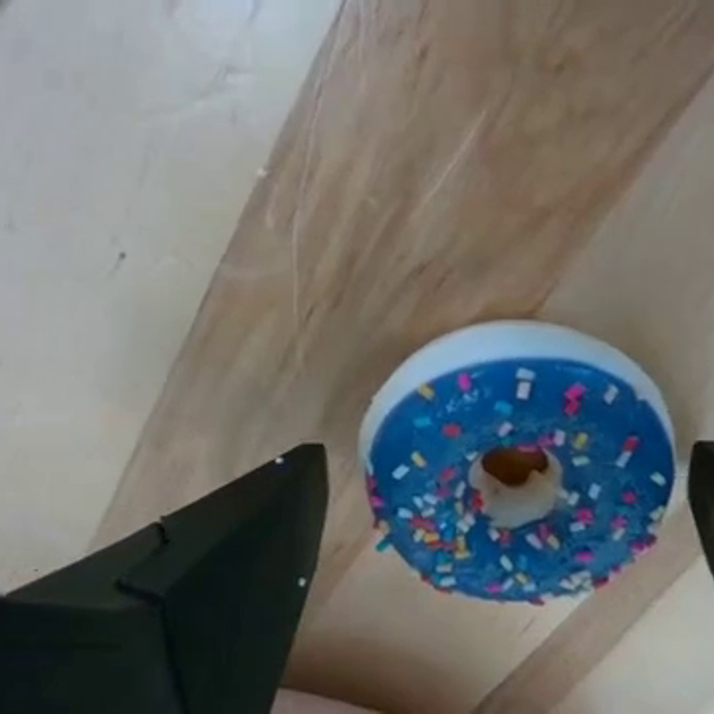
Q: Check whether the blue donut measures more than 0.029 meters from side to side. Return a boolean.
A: True
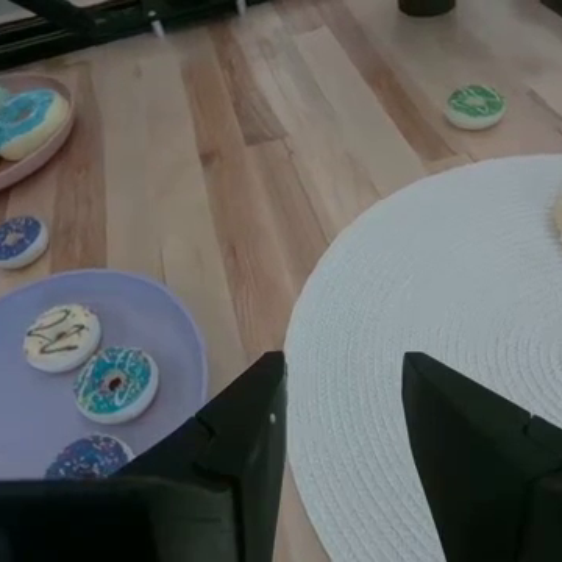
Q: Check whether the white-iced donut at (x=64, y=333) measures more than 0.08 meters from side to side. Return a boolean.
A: False
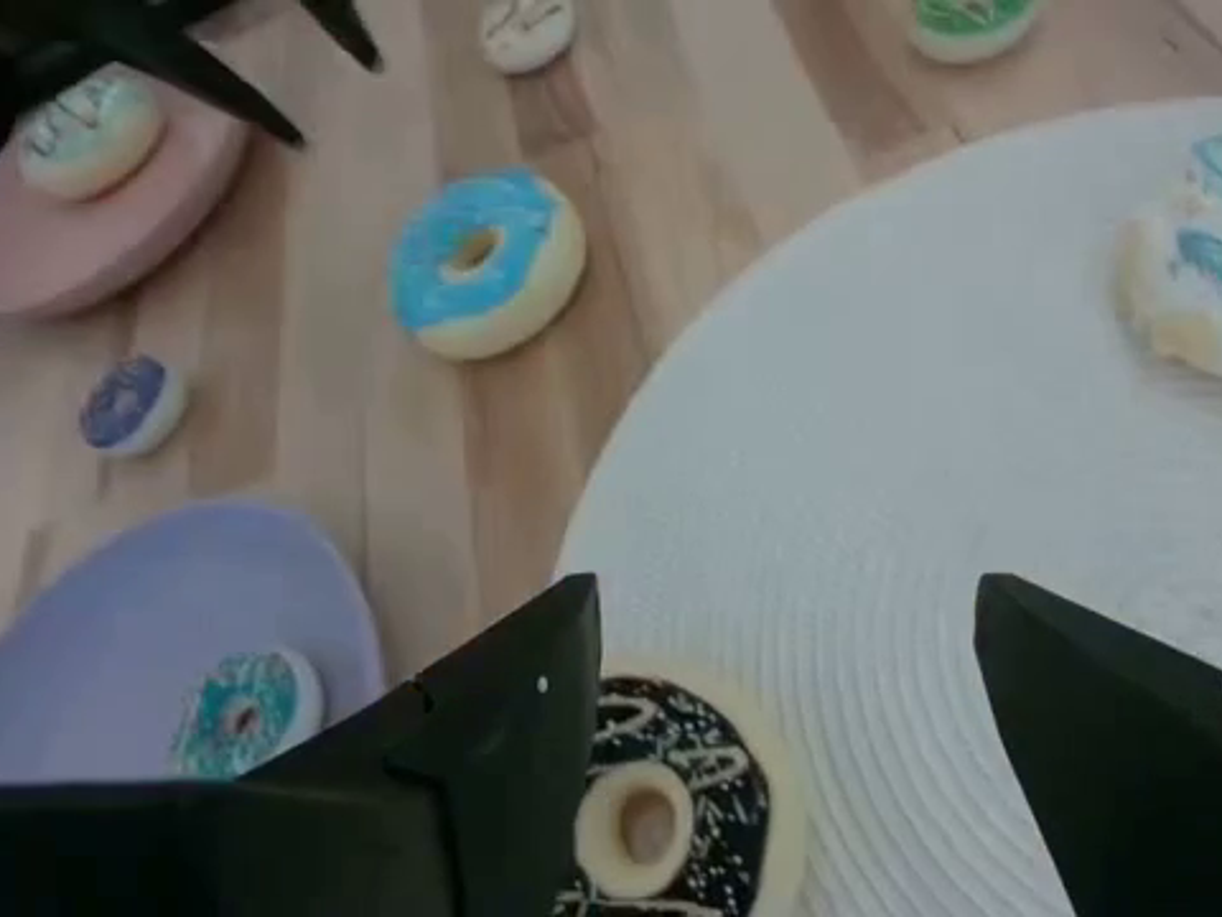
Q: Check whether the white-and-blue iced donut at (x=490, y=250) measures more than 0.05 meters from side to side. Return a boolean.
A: True
